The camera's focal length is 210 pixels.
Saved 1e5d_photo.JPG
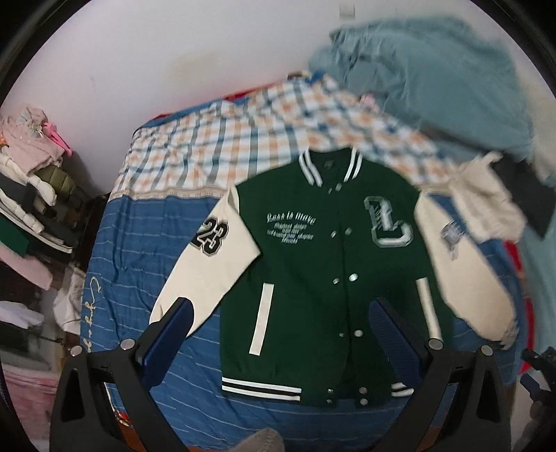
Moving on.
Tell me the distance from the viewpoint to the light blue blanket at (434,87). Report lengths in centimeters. 41.2
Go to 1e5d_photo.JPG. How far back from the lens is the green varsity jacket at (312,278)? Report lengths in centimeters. 44.2
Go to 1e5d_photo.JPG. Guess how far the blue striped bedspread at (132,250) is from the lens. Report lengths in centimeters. 56.9
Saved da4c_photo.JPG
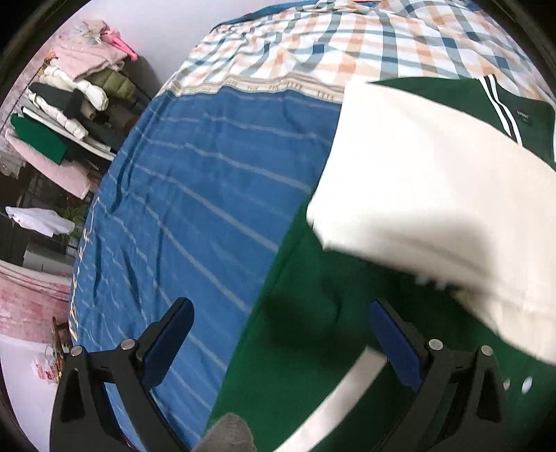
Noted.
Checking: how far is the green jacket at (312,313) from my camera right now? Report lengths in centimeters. 15.7
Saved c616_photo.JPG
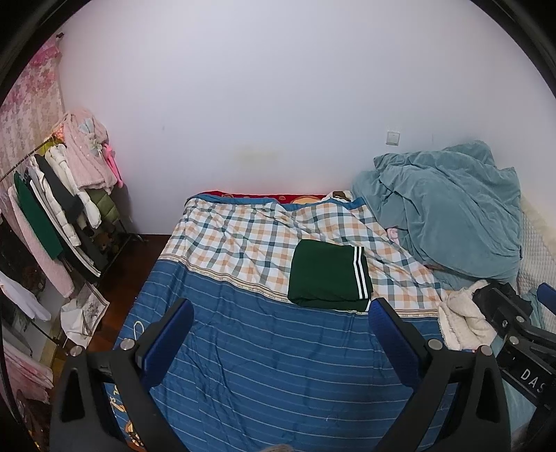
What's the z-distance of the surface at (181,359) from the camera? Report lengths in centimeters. 60.0
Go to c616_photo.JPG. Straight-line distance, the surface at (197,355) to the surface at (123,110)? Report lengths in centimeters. 154.1
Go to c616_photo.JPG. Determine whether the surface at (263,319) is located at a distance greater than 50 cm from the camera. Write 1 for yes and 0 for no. 1
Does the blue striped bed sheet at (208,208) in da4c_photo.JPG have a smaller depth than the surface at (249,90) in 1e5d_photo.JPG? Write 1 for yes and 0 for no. 1
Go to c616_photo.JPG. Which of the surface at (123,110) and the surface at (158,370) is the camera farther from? surface at (123,110)
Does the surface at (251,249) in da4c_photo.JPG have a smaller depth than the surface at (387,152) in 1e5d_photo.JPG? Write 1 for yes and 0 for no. 1
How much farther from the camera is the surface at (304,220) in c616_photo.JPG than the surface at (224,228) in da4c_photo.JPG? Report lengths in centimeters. 87.9
